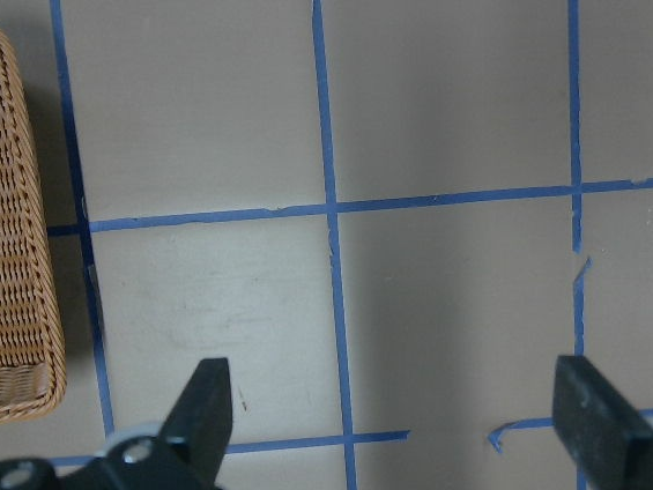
What is the distance between the camera and point (83, 348) (cm)? Return JSON.
Answer: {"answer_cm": 54.9}
What's the distance to point (517, 110) from the camera position (cm)? Return JSON.
Answer: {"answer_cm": 50.3}
How much distance separates the camera from point (172, 418) (cm)? Return JSON.
Answer: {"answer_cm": 11.4}
Quick one: depth of point (428, 21) (cm)? Return JSON.
Answer: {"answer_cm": 49.4}
What depth does the camera see point (151, 198) at (cm)? Return JSON.
Answer: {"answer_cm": 52.5}
Estimate the distance between the camera and point (520, 388). Use cm. Return JSON.
Answer: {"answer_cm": 54.3}
